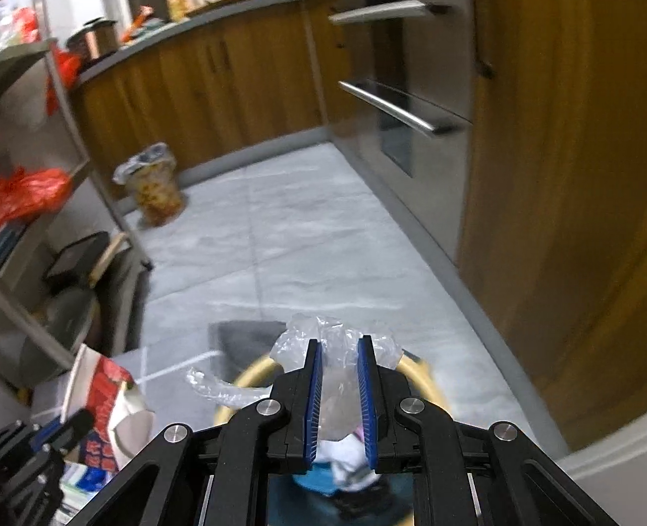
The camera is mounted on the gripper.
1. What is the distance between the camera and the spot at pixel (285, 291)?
79.6cm.
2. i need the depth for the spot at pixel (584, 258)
25.2cm.
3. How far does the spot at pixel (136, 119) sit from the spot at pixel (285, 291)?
110.2cm.
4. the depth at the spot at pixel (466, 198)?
47.6cm.
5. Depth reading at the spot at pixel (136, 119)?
109.5cm.
